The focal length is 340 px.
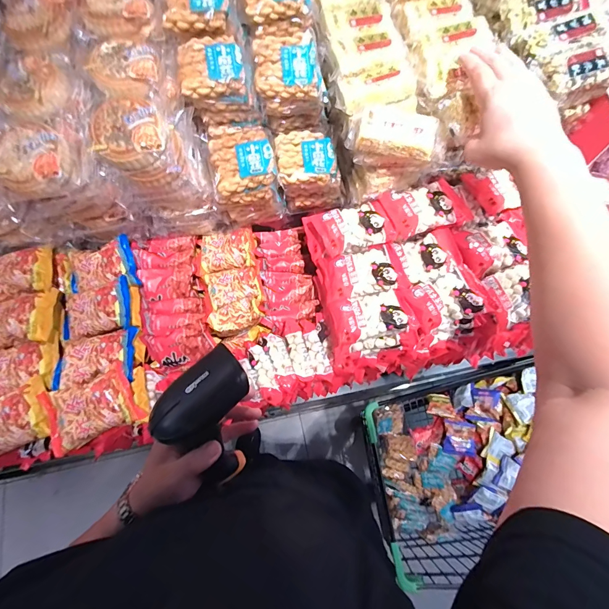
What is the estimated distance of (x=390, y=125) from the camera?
1.315ft

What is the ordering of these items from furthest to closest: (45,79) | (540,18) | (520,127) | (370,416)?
(370,416)
(540,18)
(45,79)
(520,127)

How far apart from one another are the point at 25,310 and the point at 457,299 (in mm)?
542

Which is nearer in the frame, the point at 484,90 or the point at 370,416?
the point at 484,90

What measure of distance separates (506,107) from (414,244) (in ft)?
0.622

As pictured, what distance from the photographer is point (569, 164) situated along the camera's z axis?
32.8cm

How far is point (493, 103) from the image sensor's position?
13.91 inches

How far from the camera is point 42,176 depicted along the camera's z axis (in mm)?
353

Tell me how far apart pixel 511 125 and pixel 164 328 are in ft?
1.621

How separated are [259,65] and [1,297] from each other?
17.09 inches

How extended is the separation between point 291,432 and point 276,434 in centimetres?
6.0

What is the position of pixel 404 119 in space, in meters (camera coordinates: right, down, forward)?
(0.119, -0.219, 0.408)

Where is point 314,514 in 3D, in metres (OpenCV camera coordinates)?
(0.010, 0.228, 0.373)

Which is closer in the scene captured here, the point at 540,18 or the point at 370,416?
the point at 540,18

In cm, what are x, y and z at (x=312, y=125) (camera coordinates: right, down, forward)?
(1.2, -25.2, 48.5)

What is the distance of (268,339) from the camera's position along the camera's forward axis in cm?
49.9

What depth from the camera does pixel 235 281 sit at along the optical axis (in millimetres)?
527

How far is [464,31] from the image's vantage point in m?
0.447

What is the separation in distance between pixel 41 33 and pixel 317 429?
134.0 cm

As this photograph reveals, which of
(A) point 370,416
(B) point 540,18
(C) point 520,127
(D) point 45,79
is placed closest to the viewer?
(C) point 520,127

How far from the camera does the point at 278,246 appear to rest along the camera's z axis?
590 mm

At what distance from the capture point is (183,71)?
1.325ft
